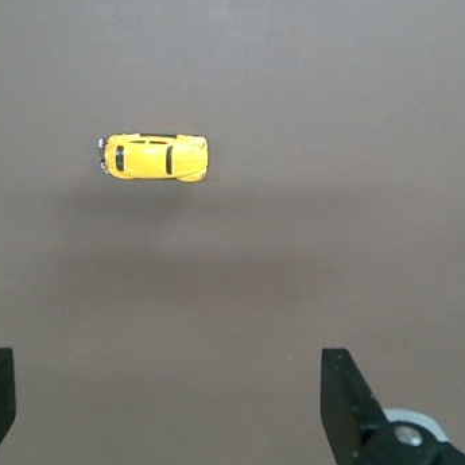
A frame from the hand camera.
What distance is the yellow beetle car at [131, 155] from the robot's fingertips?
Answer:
371 mm
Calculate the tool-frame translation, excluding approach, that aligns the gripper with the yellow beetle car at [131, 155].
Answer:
left 61 mm; up 36 mm
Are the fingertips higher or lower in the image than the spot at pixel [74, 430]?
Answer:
higher
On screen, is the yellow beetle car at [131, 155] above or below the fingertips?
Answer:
above
